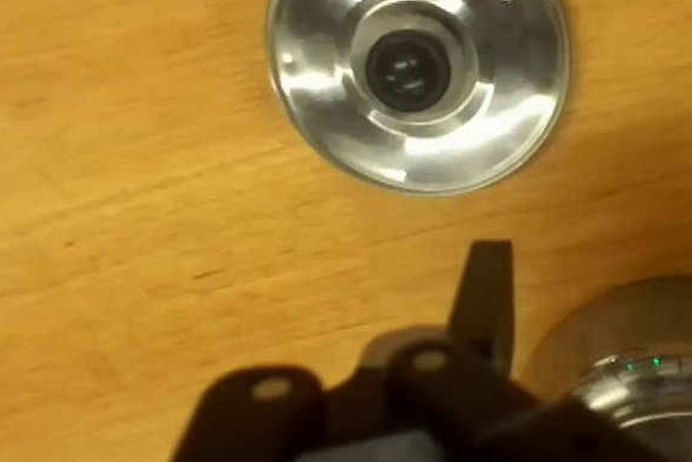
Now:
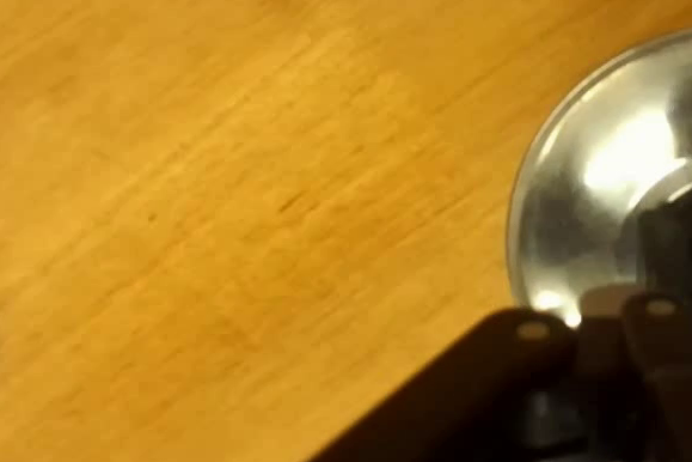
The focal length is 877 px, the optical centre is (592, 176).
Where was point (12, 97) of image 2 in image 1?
out of view
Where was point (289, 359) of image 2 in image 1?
[150, 407]
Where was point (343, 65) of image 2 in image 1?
[301, 176]
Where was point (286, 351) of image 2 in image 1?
[149, 399]
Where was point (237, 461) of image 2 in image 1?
out of view
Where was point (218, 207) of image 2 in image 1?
[135, 255]
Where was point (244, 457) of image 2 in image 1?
out of view
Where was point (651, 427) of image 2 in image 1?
on the gripper
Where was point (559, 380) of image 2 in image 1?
on the gripper
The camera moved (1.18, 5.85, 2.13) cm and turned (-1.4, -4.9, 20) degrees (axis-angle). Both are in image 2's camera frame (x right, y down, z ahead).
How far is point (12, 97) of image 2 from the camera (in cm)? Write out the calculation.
In image 1: out of view, so can't triangulate
Depth by eye ≈ 28.3 cm
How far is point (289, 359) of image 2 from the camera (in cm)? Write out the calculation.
In image 1: (150, 407)
Lens distortion: small
Without the rotation = (150, 407) rotated by (1.4, 4.9, -20) degrees = (338, 496)
Disparity in y = 496 - 359 = 137 px
Pixels from centre = 496 - 176 = 320 px
Depth = (focal length × move down - pixels from centre × move ahead) / disparity = (877 × 5.85 - 320 × 2.13) / 137 = (5130.45 - 681.6) / 137 = 4448.85 / 137 = 32.5 cm
